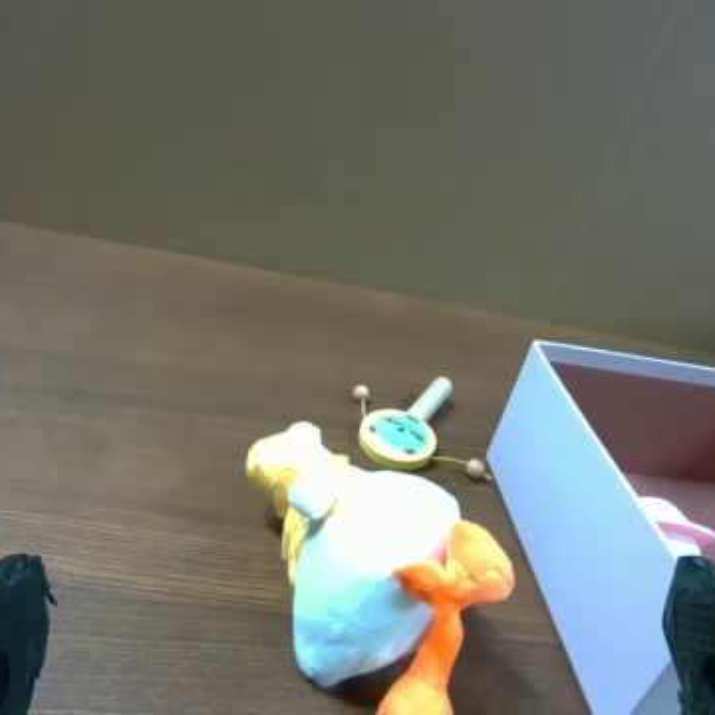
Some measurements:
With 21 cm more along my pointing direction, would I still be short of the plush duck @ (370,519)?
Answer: no
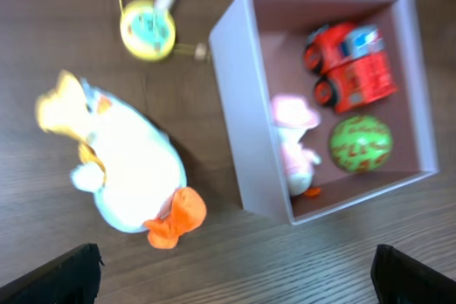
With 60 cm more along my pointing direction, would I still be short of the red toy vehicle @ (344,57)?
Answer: no
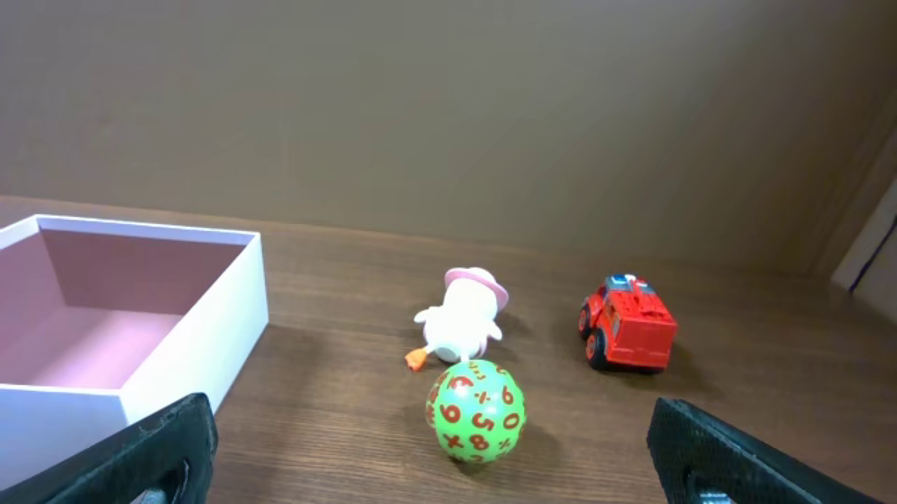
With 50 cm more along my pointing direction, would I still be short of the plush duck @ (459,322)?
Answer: no
